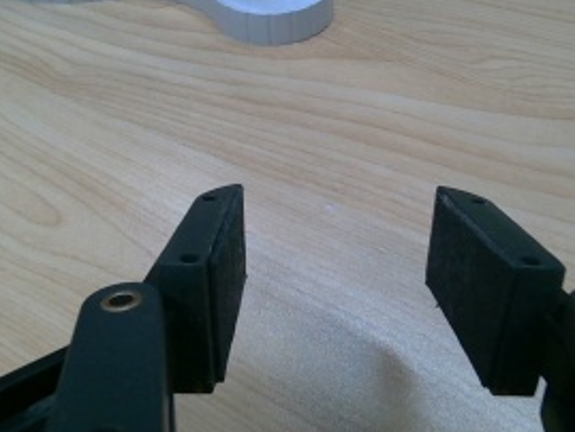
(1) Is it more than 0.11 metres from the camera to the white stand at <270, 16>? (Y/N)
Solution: Y.
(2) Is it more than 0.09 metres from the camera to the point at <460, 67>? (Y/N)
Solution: Y.
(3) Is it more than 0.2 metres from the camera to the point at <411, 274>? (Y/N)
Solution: N.
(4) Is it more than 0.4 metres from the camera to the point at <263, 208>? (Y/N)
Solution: N.
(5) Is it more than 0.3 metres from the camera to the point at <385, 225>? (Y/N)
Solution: N.
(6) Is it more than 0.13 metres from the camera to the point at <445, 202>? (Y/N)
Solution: N.
